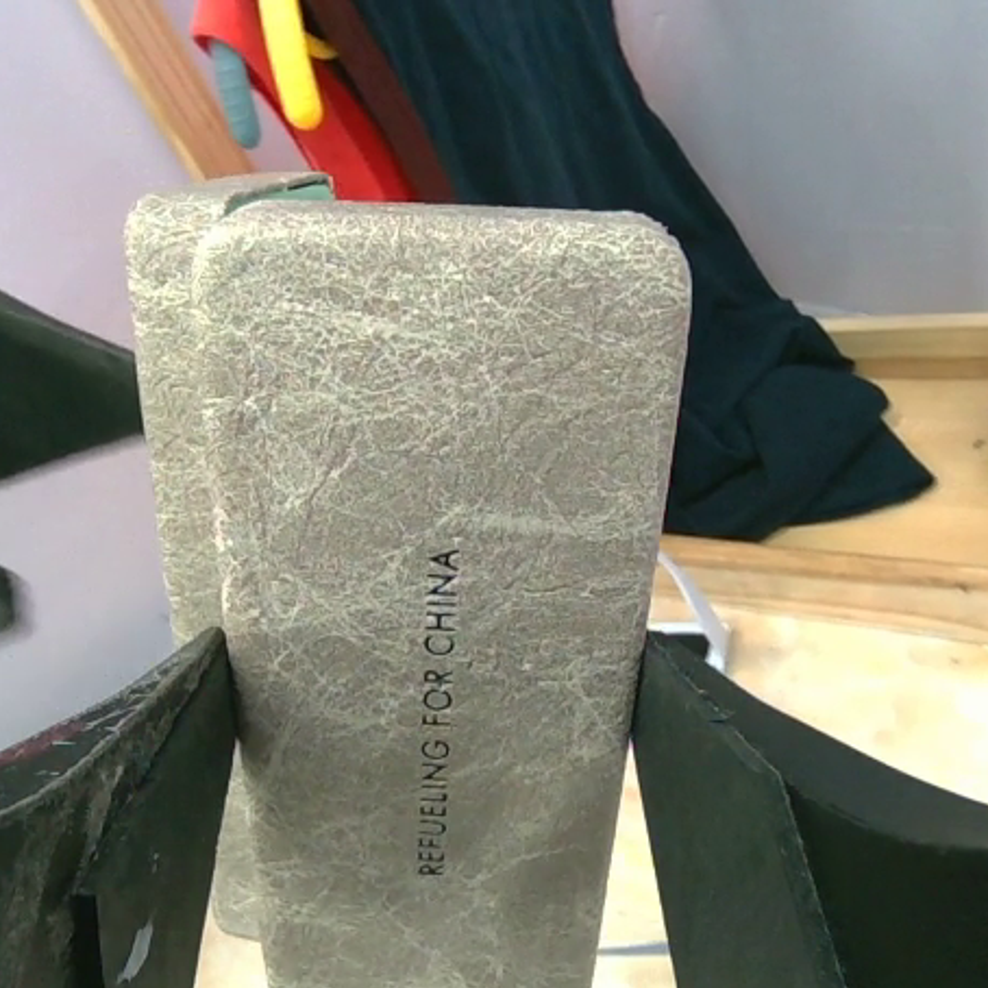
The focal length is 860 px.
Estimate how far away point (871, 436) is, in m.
0.581
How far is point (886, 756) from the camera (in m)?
0.463
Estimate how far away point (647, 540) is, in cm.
12.0
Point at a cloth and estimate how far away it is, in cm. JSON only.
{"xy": [527, 99], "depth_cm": 43.8}
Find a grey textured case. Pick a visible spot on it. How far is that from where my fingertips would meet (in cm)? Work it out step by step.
Where the fingertips would meet: at (446, 645), depth ≈ 14.9 cm
Grey textured case: at (440, 386), depth ≈ 11.2 cm
Ahead = object depth − fingertip depth = 11.2 − 14.9 = -3.7 cm
Right of the fingertips ≈ 0.0 cm
Down from the fingertips ≈ -3.9 cm
Distance = √(ahead² + right² + down²) = √((-3.7)² + 0.0² + (-3.9)²) = 5.4 cm
